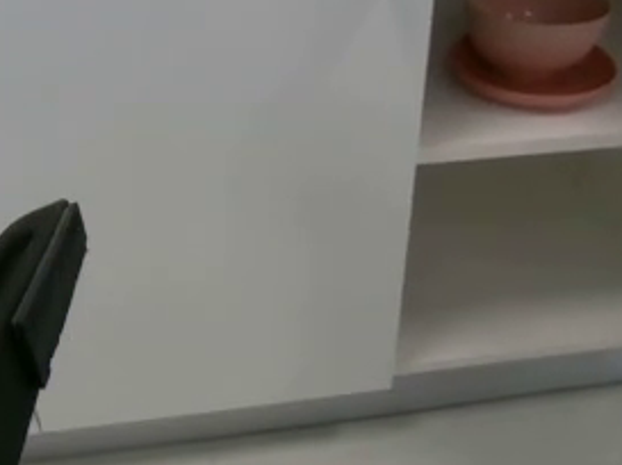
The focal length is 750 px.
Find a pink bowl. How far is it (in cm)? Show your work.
Pixel: (534, 42)
Endpoints: (470, 27), (604, 27)
Apparent size = 604 - 470 = 134 px
True size ~ 12.6 cm
Depth = focal length * true size / apparent size = 750 * 12.6 / 134 = 70.5 cm
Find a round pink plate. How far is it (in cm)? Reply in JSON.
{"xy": [575, 85], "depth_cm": 72.8}
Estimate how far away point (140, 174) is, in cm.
60.8
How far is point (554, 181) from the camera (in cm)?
105.1
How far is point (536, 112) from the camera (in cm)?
72.3
